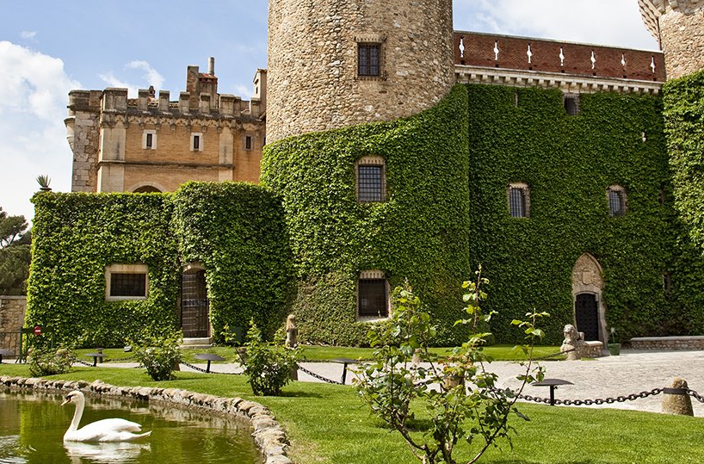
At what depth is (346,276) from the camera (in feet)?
76.1

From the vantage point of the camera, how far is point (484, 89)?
27057 mm

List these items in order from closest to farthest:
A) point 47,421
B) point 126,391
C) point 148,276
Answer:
point 47,421
point 126,391
point 148,276

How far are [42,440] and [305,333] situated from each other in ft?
40.9

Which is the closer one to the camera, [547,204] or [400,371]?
[400,371]

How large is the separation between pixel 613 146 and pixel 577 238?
3.93m

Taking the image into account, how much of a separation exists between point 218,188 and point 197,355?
21.0 feet

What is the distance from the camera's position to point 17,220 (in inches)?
2481

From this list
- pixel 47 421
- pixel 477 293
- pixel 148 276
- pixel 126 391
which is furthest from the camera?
pixel 148 276

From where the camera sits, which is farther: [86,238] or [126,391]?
[86,238]

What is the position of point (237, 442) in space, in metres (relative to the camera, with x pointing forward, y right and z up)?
(10.58, -1.48, -2.75)

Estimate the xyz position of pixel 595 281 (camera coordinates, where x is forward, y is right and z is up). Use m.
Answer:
(27.25, 8.71, -1.74)

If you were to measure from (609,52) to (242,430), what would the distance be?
22.9m

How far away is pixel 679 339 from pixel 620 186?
5914 mm

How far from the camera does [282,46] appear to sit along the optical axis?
83.2 ft

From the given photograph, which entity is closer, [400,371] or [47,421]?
[400,371]

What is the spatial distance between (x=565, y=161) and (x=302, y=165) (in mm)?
9768

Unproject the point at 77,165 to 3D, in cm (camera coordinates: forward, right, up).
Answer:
(3416, -1168, 290)

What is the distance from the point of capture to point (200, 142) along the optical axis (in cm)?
3488

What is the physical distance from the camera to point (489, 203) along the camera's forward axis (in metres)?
26.4

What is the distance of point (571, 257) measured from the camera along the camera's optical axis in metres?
26.8

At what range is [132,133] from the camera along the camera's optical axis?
3417 centimetres

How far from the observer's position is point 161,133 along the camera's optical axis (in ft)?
113
